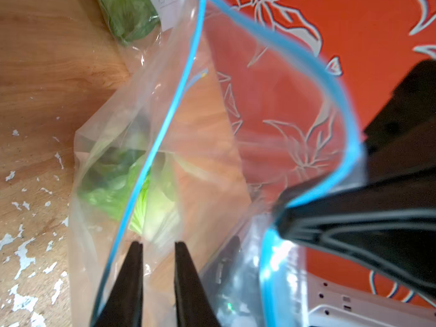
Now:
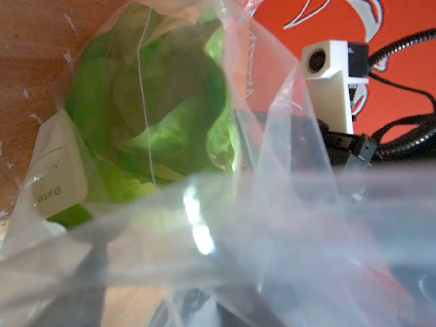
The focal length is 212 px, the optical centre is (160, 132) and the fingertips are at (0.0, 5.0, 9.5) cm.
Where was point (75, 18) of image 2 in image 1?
[58, 135]
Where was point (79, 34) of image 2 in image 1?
[62, 142]
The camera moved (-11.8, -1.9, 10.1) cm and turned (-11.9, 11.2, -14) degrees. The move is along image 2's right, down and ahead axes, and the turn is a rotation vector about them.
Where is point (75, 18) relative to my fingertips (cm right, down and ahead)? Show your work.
In image 1: (58, 135)
Lens distortion: small
Corrected for the turn = (58, 135) rotated by (11.9, -11.2, 14) degrees = (5, 53)
Parallax in x = 5 - 75 = -70 px
Pixels from centre = 5 - 160 = -155 px
Depth = (focal length * move right - pixels from centre * move ahead) / parallax = (212 * (-11.8) - (-155) * 10.1) / (-70) = (-2501.6 - (-1565.5)) / (-70) = -936.1 / (-70) = 13.4 cm
Right of the camera: about -5.4 cm
Down from the camera: about -6.9 cm
From the fingertips = (right, down, depth) - fingertips = (-5.4, -6.9, 13.4) - (0.0, 5.0, 9.5) = (-5.4, -11.9, 3.9) cm
Between the fingers? no
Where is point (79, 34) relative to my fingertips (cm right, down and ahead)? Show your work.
In image 1: (62, 142)
Lens distortion: small
Corrected for the turn = (62, 142) rotated by (11.9, -11.2, 14) degrees = (9, 63)
Parallax in x = 9 - 79 = -70 px
Pixels from centre = 9 - 160 = -151 px
Depth = (focal length * move right - pixels from centre * move ahead) / parallax = (212 * (-11.8) - (-151) * 10.1) / (-70) = (-2501.6 - (-1525.1)) / (-70) = -976.5 / (-70) = 13.9 cm
Right of the camera: about -5.4 cm
Down from the camera: about -6.1 cm
From the fingertips = (right, down, depth) - fingertips = (-5.4, -6.1, 13.9) - (0.0, 5.0, 9.5) = (-5.4, -11.1, 4.4) cm
Between the fingers? no
